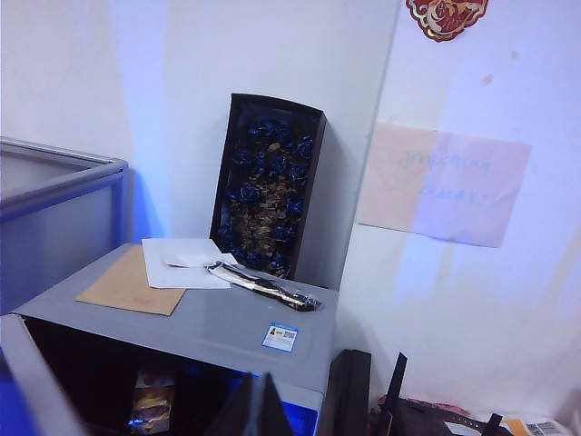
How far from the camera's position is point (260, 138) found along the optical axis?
99.1 centimetres

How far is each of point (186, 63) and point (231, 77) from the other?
120 millimetres

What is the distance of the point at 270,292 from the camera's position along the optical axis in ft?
2.441

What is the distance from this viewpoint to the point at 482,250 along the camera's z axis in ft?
2.811

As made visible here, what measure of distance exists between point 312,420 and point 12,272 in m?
0.631

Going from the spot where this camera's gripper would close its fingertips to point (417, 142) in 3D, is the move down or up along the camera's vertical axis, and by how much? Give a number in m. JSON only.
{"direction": "up", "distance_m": 0.184}

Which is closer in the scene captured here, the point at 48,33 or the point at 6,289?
the point at 6,289

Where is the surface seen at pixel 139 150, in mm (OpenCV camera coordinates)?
(-421, -179, 1116)

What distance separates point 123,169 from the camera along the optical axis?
42.37 inches

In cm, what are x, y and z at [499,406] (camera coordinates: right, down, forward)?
(46.6, 43.3, 94.7)

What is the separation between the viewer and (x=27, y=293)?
83.3cm

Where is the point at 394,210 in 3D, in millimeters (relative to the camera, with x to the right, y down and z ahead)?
(205, -13, 858)

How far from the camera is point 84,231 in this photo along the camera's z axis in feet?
3.218

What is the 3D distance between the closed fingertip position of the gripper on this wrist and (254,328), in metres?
0.565

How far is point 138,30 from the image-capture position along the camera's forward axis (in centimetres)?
102.7

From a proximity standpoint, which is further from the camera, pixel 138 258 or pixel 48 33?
pixel 48 33

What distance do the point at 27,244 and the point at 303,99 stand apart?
671mm

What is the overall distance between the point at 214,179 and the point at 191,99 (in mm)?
211

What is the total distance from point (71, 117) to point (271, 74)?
0.565m

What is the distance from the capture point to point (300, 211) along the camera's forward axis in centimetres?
96.7

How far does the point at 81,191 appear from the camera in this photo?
36.47 inches

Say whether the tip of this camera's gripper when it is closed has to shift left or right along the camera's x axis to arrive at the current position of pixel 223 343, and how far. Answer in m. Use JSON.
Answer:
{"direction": "left", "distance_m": 0.095}

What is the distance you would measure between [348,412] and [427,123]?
567mm

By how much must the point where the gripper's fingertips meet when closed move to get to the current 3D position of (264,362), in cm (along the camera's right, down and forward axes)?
(-3.4, 16.4, 47.4)

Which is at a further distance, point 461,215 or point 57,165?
point 57,165
